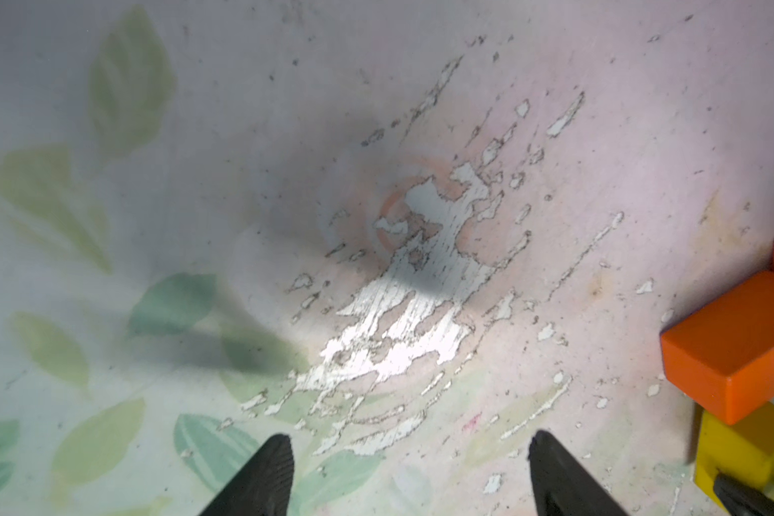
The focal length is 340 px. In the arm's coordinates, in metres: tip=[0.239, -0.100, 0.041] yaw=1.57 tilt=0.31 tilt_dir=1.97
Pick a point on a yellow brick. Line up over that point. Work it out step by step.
Yellow brick: pixel (756, 451)
Where the gripper would land: (391, 362)
Offset right in the picture ≈ 0.159 m
Offset up in the picture ≈ -0.056 m
Picture right, in the arm's axes = (cos(yaw), sin(yaw)) = (cos(1.57), sin(1.57)) = (0.001, 1.000)
Picture up, in the arm's axes = (-sin(yaw), cos(yaw)) = (-1.000, 0.001)
Move = offset right × picture right + offset up × picture up = 0.159 × (0.001, 1.000) + (-0.056) × (-1.000, 0.001) = (0.056, 0.159) m
Goal = tip + move = (0.239, -0.100) + (0.056, 0.159) = (0.295, 0.059) m
Length of the move = √(0.056² + 0.159²) = 0.169 m
Lined up before the move (within 0.02 m)? 0.169 ≥ 0.02, so no
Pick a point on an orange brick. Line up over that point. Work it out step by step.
Orange brick: pixel (766, 334)
Where the gripper would land: (391, 362)
Offset right in the picture ≈ 0.146 m
Offset up in the picture ≈ 0.001 m
Picture right, in the arm's axes = (cos(yaw), sin(yaw)) = (cos(1.57), sin(1.57)) = (0.001, 1.000)
Picture up, in the arm's axes = (-sin(yaw), cos(yaw)) = (-1.000, 0.001)
Move = offset right × picture right + offset up × picture up = 0.146 × (0.001, 1.000) + 0.001 × (-1.000, 0.001) = (-0.001, 0.146) m
Goal = tip + move = (0.239, -0.100) + (-0.001, 0.146) = (0.238, 0.046) m
Length of the move = √((-0.001)² + 0.146²) = 0.146 m
Lined up before the move (within 0.02 m)? 0.146 ≥ 0.02, so no
